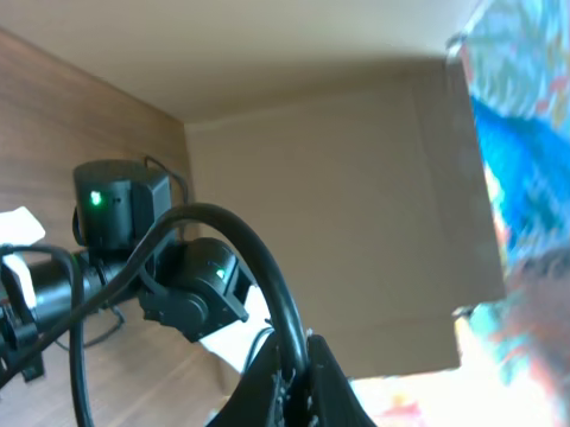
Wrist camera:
The depth of point [441, 108] is 98.6 centimetres.
Straight-line distance, point [539, 376] to point [375, 90]: 231.6 centimetres.
Comparing how far point [207, 380] and point [137, 364] are from the camera, the nearer is point [137, 364].
The distance from the camera to point [208, 346] is 33.9 centimetres.
Comparing how far point [539, 376] and point [456, 30] are from the camera, the farther is point [539, 376].
